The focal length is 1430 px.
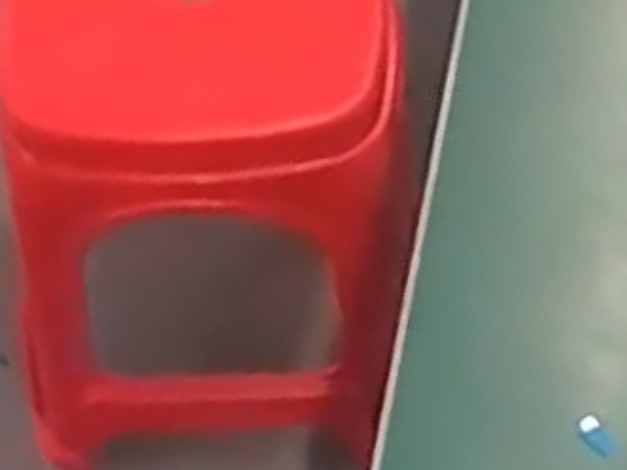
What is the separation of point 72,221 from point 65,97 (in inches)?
3.97

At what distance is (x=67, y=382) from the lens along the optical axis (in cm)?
115.1

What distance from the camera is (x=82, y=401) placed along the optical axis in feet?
3.821

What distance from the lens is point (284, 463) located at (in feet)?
3.967

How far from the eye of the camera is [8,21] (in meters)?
0.965

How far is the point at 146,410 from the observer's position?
46.17 inches

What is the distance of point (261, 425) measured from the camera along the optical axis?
1200 millimetres

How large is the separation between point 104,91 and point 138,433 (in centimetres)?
35.4

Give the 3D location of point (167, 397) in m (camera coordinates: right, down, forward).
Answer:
(-0.119, 0.132, 1.167)

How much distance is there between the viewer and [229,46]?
981 millimetres

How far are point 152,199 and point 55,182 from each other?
0.066 metres

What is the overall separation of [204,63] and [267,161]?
0.083 m

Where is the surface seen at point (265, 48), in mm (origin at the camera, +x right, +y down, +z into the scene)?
(-33, -128, 975)

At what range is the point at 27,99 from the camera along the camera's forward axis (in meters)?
0.942

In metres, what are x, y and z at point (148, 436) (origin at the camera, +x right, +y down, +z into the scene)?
(-0.139, 0.170, 1.210)

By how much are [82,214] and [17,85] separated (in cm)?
10.3

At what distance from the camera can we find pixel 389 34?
0.978 metres
